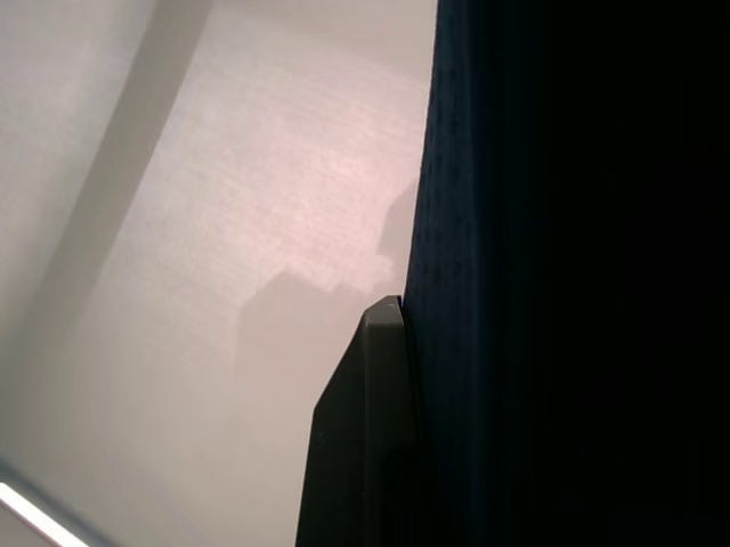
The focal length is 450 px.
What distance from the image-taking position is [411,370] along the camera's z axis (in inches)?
2.84

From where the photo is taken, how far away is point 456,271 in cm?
6.3

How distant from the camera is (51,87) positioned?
404 mm

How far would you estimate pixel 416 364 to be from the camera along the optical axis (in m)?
0.073

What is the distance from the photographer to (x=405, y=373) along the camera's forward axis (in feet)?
0.232

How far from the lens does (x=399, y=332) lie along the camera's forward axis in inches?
3.16

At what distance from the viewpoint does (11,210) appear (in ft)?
1.359

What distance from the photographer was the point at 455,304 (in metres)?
0.064

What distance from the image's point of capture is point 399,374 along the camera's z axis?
0.229ft
